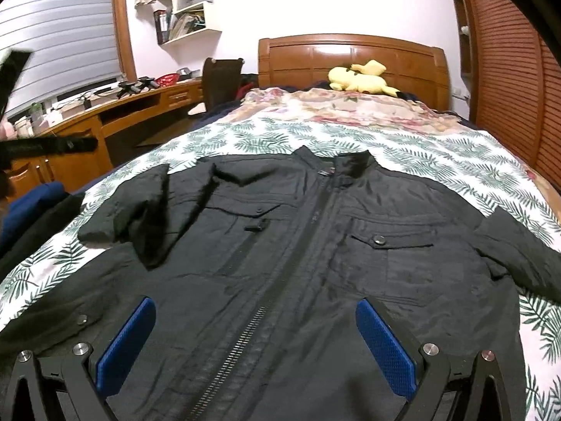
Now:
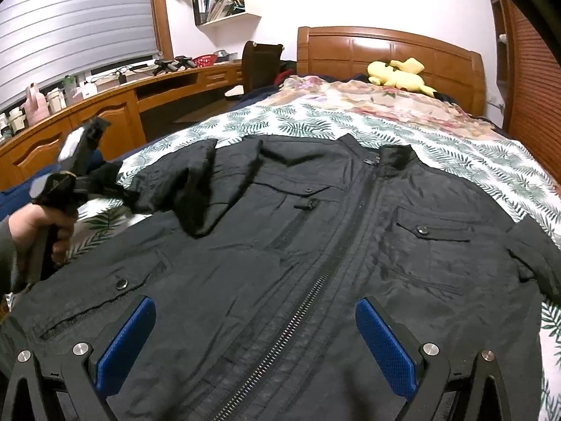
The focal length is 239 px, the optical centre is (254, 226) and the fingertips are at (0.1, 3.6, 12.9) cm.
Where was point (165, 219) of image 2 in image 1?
[120, 252]
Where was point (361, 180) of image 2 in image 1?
[315, 194]
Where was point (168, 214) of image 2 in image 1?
[124, 246]
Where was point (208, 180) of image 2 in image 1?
[163, 208]
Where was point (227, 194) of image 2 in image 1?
[178, 222]
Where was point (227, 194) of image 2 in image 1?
[179, 222]
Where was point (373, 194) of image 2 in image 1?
[328, 206]
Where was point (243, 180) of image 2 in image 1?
[194, 206]
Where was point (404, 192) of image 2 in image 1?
[359, 201]
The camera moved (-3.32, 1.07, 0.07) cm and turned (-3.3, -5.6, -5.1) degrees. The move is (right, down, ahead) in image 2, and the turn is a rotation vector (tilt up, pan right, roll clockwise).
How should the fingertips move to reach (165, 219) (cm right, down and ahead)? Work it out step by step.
Same point in image 1: (120, 252)
Lens distortion: too large to triangulate
Estimated depth ≈ 28.8 cm
Right of the camera ≈ -11.3 cm
Down from the camera ≈ -1.0 cm
Offset = (right, down, depth) - fingertips = (-11.3, -1.0, 28.8) - (0.1, 3.6, 12.9) = (-11.4, -4.6, 15.9) cm
Would the fingertips close on that exact spot? no
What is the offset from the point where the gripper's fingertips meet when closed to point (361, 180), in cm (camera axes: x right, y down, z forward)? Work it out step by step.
Same point in image 1: (315, 194)
Lens distortion: too large to triangulate
Estimated depth ≈ 32.0 cm
Right of the camera ≈ 15.8 cm
Down from the camera ≈ -6.8 cm
Offset = (right, down, depth) - fingertips = (15.8, -6.8, 32.0) - (0.1, 3.6, 12.9) = (15.7, -10.4, 19.1) cm
Would the fingertips close on that exact spot? no
